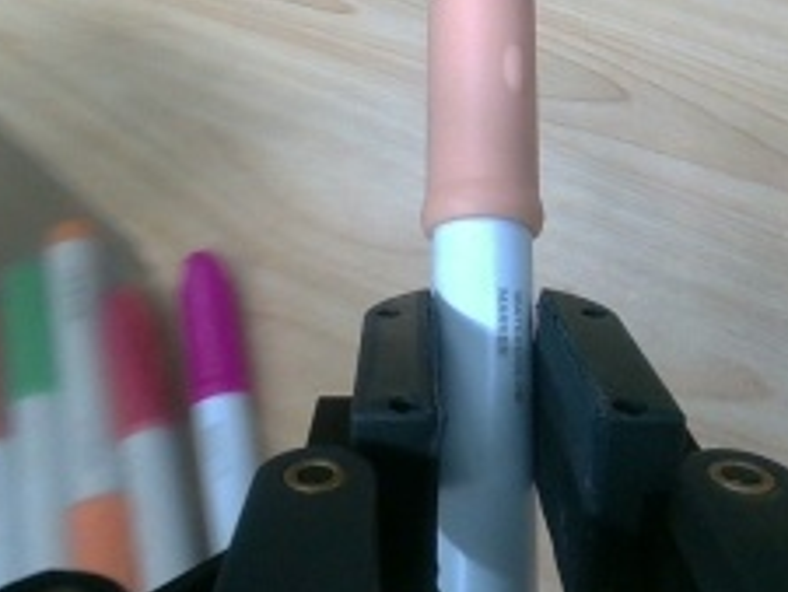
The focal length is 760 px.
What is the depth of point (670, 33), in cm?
22.1
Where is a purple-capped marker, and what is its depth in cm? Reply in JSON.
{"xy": [222, 415], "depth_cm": 20.8}
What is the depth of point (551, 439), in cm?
9.0
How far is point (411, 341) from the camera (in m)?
0.091
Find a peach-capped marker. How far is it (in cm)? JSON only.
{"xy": [485, 211], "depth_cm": 9.8}
